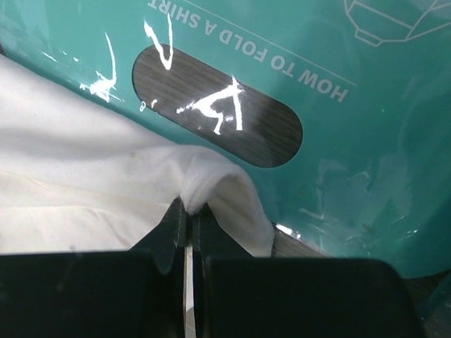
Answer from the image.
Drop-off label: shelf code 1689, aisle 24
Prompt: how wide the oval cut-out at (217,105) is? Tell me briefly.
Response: 0.031 metres wide.

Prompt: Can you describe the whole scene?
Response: A black gripper at the bottom of the view is at a fold of white cloth. Beside the cloth is a shiny teal plastic sheet with white printing and a rounded slot, through which a dark wood-grain surface shows.

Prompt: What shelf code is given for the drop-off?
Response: Shelf code 1689

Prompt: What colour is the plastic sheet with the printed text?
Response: The plastic sheet is teal green.

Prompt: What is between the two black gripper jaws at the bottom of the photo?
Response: A fold of white fabric is between the gripper jaws.

